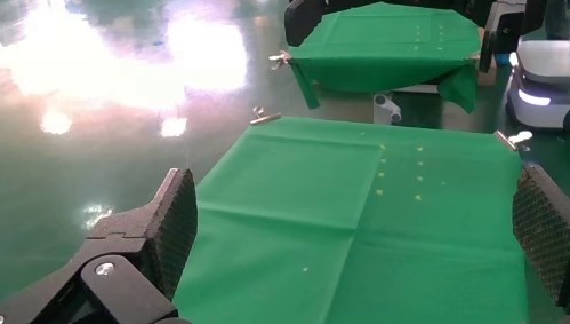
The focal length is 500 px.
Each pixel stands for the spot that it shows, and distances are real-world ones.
Distance (the spot at (390, 218), the spot at (440, 37)) ... 1361 mm
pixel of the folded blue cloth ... not visible
cloth pixel ... (353, 220)
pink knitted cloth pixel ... no pink knitted cloth in view
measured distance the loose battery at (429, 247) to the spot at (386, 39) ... not visible
